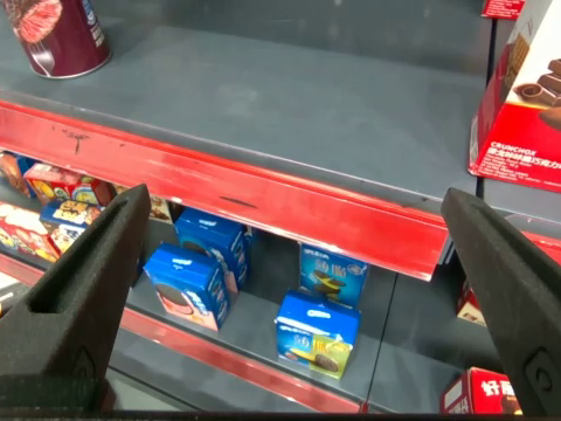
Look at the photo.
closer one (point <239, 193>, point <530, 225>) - point <530, 225>
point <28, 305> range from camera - 0.073 m
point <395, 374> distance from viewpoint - 0.539 m
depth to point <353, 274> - 0.529 m
